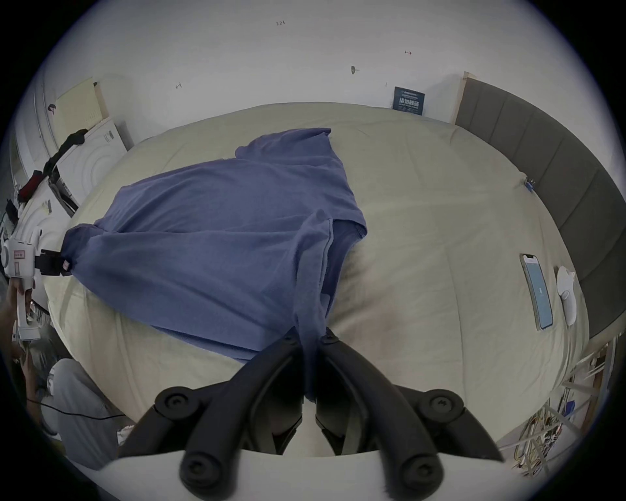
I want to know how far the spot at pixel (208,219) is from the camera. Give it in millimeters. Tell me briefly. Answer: Seen from the camera, the spot at pixel (208,219) lies at a depth of 233 millimeters.
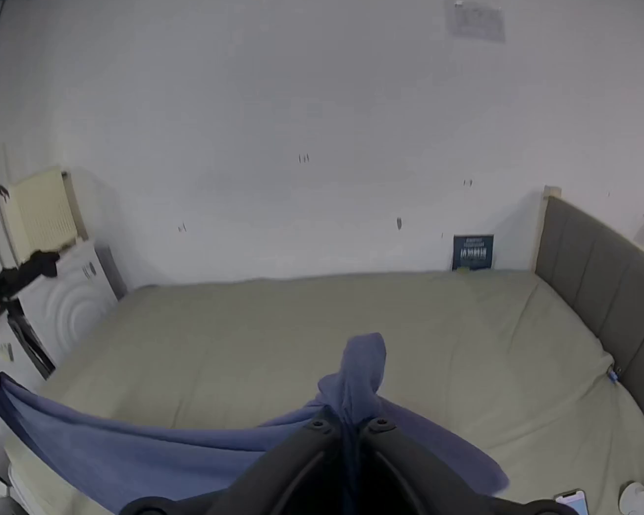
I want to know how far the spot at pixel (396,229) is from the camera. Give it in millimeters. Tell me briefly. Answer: Seen from the camera, the spot at pixel (396,229) lies at a depth of 1089 millimeters.
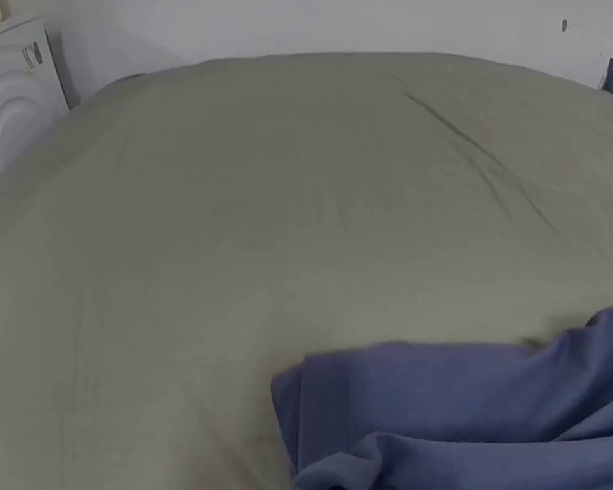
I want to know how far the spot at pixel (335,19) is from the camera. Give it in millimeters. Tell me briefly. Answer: Seen from the camera, the spot at pixel (335,19) lies at a depth of 970 millimeters.
